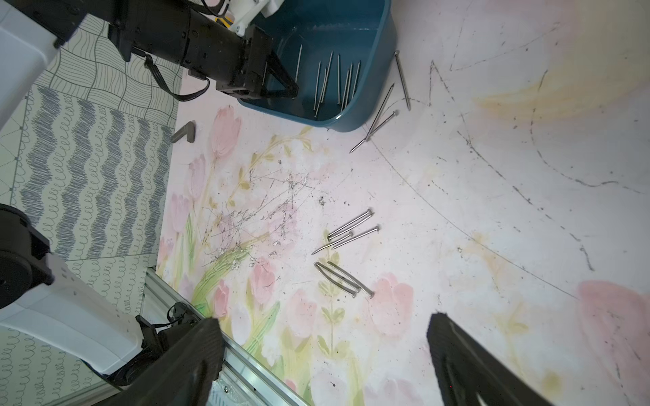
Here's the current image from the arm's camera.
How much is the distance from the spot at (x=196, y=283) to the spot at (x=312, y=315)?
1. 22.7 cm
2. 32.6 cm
2.
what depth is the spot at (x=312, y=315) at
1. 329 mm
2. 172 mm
1.
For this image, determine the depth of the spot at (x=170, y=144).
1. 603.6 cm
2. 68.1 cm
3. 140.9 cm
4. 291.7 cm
2.
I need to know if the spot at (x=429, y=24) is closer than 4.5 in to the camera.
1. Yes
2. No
2.
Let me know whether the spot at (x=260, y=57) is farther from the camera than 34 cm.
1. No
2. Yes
1.
